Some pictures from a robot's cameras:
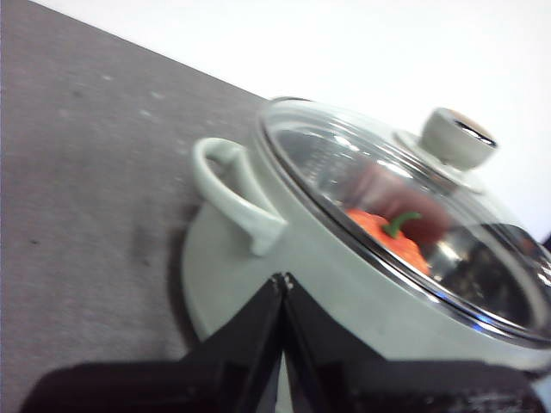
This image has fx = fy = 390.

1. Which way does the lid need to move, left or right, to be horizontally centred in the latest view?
left
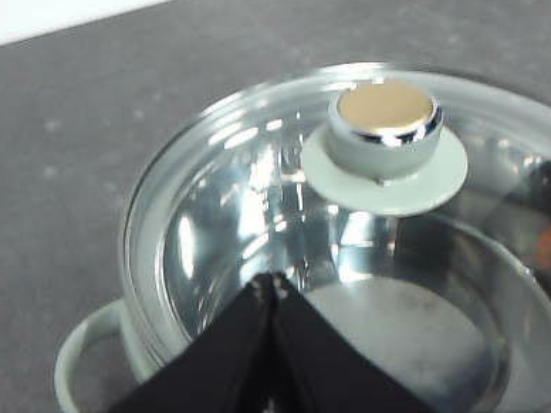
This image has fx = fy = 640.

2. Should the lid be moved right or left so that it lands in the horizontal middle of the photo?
left
